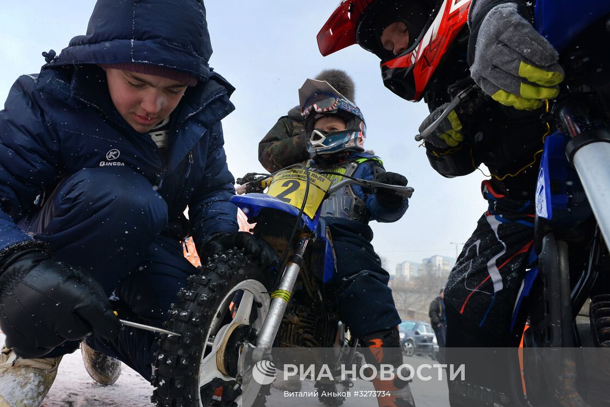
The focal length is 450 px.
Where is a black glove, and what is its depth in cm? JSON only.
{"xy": [47, 305], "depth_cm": 64.1}
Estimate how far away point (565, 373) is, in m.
0.676
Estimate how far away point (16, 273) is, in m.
0.661
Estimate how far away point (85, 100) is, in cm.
89.8
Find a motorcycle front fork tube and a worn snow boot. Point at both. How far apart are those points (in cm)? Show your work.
Motorcycle front fork tube: pixel (278, 303), depth ≈ 91.8 cm
Worn snow boot: pixel (14, 390), depth ≈ 80.3 cm
Difference across the image ≈ 49.5 cm
Depth difference = 91.8 - 80.3 = 11.5 cm
Distance = √(difference across the image² + depth difference²) = √(49.5² + 11.5²) = 50.8 cm
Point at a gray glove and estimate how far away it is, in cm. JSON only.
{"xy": [514, 60], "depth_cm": 63.5}
